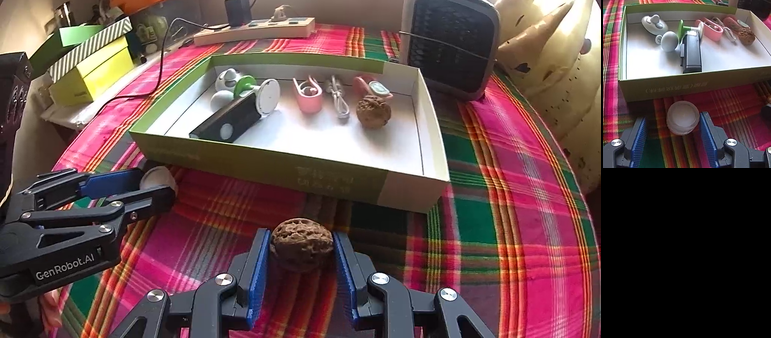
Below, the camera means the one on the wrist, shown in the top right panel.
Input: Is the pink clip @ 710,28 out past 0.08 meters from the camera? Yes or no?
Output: yes
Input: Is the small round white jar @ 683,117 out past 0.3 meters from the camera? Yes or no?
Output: no
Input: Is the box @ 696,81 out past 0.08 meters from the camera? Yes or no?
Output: yes
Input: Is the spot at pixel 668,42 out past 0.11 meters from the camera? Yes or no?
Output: yes
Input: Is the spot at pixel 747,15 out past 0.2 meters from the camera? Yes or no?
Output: yes
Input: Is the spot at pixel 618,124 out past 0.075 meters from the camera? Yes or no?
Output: yes
